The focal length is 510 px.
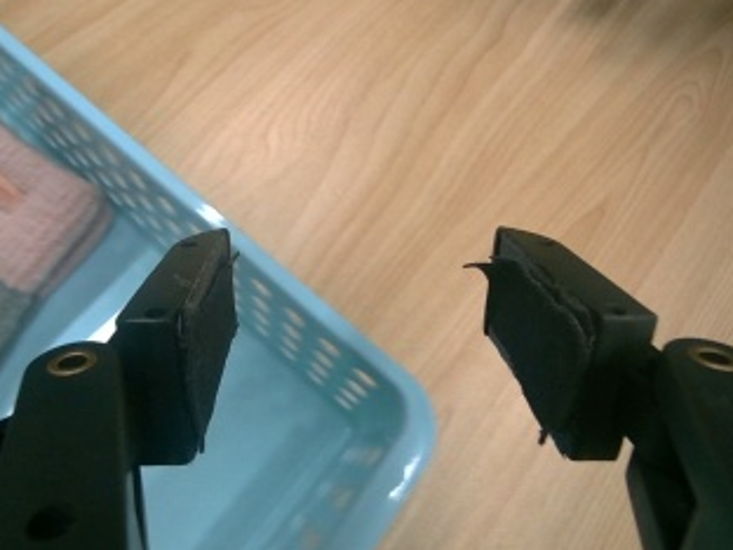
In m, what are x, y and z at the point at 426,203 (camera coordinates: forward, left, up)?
(0.270, -0.031, 0.037)

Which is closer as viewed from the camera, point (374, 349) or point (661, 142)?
point (374, 349)

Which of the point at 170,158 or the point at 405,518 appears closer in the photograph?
the point at 405,518

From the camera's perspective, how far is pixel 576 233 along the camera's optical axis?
0.276m

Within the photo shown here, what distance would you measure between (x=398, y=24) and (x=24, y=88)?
212 millimetres

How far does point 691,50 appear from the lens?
341 mm

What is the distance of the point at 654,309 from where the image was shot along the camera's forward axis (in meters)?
0.267

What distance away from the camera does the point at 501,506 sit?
22.2 centimetres

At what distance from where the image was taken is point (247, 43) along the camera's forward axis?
0.292 meters

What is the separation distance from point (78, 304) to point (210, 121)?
0.117 meters

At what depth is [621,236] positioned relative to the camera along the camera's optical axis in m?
0.280

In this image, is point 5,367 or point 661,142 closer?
point 5,367

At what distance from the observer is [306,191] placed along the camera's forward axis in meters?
0.262

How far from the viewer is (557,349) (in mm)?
84

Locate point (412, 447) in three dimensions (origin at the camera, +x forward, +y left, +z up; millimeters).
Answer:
(143, -13, -48)

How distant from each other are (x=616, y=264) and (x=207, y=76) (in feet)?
0.795

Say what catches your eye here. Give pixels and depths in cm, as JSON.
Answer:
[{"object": "basket", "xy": [348, 388], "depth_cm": 18.5}]

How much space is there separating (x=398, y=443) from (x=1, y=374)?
17.4cm
